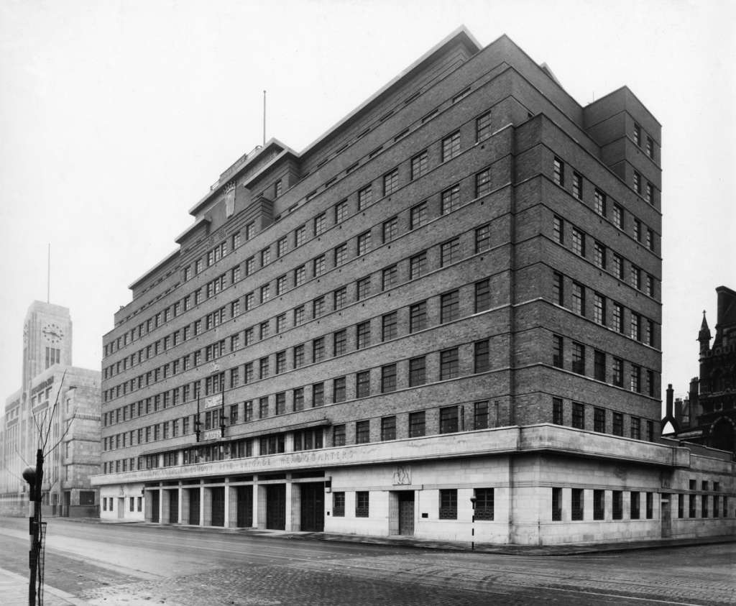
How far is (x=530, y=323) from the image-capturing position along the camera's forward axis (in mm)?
36188

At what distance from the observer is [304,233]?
53438 mm

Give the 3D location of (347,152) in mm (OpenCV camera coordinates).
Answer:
(-1460, -10708, 50781)

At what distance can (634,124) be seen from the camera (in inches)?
1854

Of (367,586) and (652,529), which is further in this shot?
(652,529)

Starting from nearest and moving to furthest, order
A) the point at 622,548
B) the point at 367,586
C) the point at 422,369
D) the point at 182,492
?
the point at 367,586 → the point at 622,548 → the point at 422,369 → the point at 182,492

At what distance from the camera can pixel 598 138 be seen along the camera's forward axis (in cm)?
4716

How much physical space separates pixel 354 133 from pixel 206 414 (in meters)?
28.7

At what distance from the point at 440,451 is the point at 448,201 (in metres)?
14.3

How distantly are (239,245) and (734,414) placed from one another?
51.6 m

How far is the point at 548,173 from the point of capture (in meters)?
38.1

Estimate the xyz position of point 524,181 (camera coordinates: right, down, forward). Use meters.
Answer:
(8.31, -6.46, 37.88)

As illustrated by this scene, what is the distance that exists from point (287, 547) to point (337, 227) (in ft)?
77.4

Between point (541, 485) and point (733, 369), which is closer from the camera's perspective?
point (541, 485)

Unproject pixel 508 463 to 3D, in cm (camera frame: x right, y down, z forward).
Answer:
(693, 791, 3516)

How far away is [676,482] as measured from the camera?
150 feet

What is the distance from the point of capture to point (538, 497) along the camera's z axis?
3388 centimetres

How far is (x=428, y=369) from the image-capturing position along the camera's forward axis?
40.8 meters

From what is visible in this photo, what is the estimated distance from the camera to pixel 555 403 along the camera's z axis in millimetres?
36812

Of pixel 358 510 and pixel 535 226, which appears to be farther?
pixel 358 510

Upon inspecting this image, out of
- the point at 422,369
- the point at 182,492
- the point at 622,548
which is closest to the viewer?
the point at 622,548

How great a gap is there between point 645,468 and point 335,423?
63.8 feet

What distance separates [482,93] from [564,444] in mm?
19741
